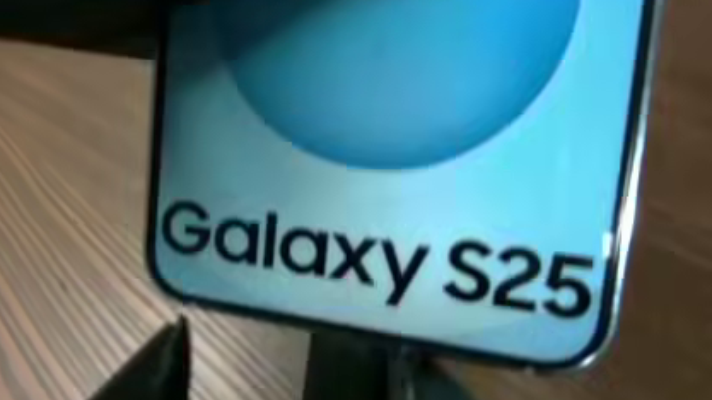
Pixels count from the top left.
To point straight at the phone, the robot's hand shifts in its camera picture up.
